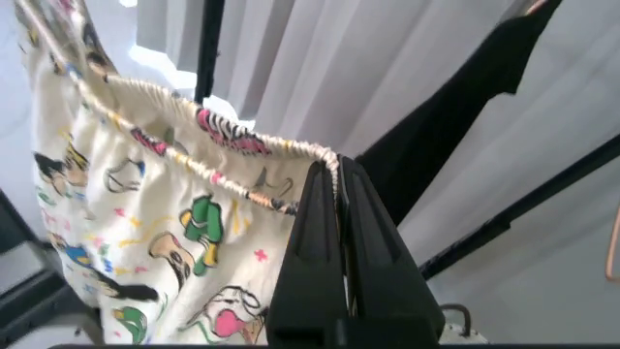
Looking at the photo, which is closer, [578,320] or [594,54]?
[594,54]

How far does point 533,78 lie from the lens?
63.4 cm

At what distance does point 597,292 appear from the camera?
0.694 metres

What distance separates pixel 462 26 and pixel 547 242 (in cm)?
53.7

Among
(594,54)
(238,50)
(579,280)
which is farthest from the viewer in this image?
(238,50)

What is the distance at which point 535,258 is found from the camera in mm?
756

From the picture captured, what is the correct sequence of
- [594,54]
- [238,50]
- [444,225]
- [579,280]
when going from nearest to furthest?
1. [594,54]
2. [579,280]
3. [444,225]
4. [238,50]

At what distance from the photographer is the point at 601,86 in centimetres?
56.9

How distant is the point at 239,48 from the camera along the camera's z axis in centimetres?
113.5

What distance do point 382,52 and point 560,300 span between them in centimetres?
75.8

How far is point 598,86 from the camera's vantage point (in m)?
0.572

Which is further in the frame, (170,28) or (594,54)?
(170,28)

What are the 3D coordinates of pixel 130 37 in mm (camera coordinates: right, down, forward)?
(-876, -694, 1539)

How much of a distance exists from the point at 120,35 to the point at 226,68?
0.728m

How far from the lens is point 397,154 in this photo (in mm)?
534

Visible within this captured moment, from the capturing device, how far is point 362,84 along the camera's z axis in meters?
0.862

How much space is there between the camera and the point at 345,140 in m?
0.983

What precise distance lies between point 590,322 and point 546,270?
0.151 meters

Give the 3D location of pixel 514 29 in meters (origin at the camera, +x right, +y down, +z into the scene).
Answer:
(0.242, -0.169, 0.353)

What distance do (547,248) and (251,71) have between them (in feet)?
3.439

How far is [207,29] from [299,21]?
30.1 cm

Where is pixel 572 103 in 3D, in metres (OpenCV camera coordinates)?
(0.532, -0.146, 0.607)

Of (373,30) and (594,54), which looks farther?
(373,30)
